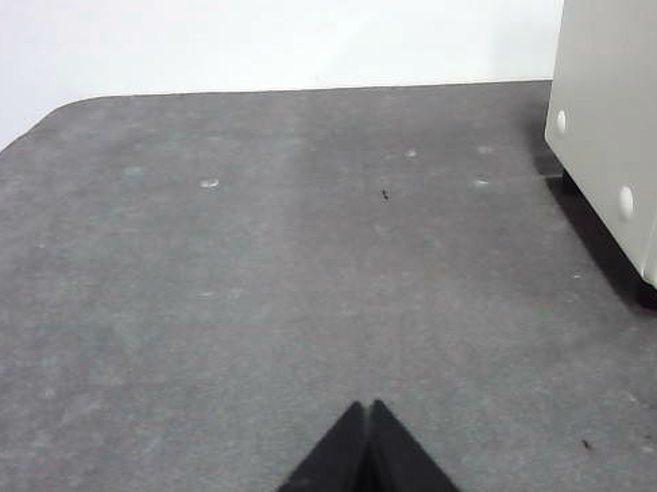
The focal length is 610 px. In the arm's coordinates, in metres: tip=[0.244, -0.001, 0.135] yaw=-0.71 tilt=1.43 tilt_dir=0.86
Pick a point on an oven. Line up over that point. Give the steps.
Oven: pixel (642, 96)
Spot straight below the gripper: below the image
Offset right in the image: about 0.137 m
Offset up in the image: about 0.219 m
Image right, in the arm's axes = (cos(yaw), sin(yaw)) = (cos(-0.71), sin(-0.71)) = (0.758, -0.652)
Image up, in the arm's axes = (-sin(yaw), cos(yaw)) = (0.652, 0.758)
Move = offset right * image right + offset up * image up = 0.137 * (0.758, -0.652) + 0.219 * (0.652, 0.758) = (0.247, 0.077) m
Goal = tip + move = (0.244, -0.001) + (0.247, 0.077) = (0.491, 0.076) m
Distance to move = sqrt(0.247^2 + 0.077^2) = 0.259 m
Lined up before the move (within 0.02 m)? 0.259 >= 0.02, so no
